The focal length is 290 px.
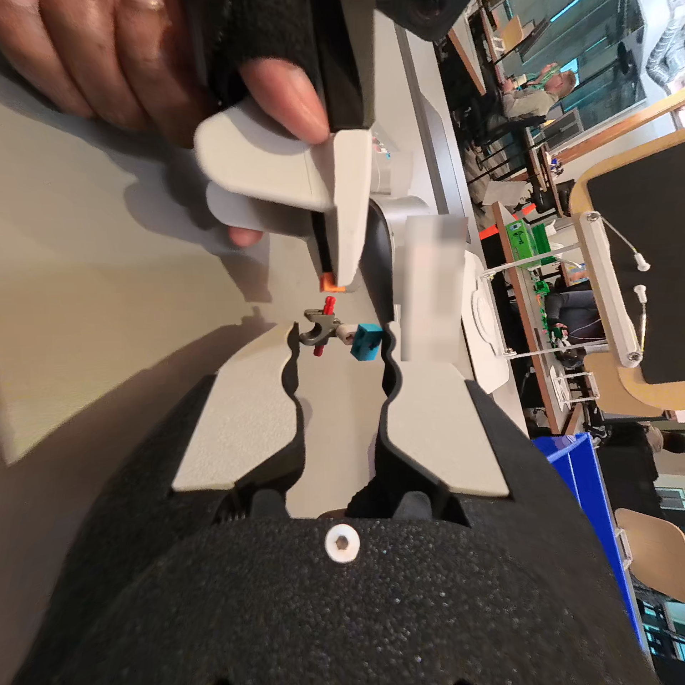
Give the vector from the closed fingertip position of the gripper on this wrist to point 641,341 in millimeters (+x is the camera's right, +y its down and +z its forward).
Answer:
(379, 7, 219)

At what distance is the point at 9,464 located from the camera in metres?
0.092

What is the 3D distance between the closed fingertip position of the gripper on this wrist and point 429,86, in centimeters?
61.6

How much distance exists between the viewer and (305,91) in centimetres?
8.9

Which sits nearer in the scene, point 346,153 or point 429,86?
point 346,153

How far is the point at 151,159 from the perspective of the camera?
0.143 meters

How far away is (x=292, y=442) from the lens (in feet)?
0.235

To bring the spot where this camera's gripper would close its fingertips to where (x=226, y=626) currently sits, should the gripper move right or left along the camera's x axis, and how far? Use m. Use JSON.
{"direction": "left", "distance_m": 0.016}

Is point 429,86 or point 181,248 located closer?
point 181,248

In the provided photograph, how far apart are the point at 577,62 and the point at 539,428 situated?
19.993ft

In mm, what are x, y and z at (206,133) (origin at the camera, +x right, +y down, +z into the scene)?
(-44, -68, 93)

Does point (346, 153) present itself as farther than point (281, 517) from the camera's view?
Yes

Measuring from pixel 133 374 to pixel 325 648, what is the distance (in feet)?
0.397

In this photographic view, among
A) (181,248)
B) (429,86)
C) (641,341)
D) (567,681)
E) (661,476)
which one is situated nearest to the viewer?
(567,681)

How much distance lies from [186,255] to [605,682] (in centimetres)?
18.1

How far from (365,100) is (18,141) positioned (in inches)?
5.18

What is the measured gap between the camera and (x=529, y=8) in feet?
14.428

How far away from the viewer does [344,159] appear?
10.0 cm

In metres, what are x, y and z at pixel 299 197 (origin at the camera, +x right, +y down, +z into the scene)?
(-0.016, -0.053, 0.105)

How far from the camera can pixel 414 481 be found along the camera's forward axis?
2.67 inches

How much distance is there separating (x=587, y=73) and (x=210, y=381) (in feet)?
23.602

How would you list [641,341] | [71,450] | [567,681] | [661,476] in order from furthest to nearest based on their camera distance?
[661,476]
[641,341]
[71,450]
[567,681]

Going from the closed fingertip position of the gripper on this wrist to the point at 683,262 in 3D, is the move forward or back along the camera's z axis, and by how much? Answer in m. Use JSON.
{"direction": "forward", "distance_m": 0.208}

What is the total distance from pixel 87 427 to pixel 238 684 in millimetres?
108

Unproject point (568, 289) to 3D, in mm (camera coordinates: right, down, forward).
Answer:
(2296, -538, 2920)

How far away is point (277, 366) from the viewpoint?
9.7 cm

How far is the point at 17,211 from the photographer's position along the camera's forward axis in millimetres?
105
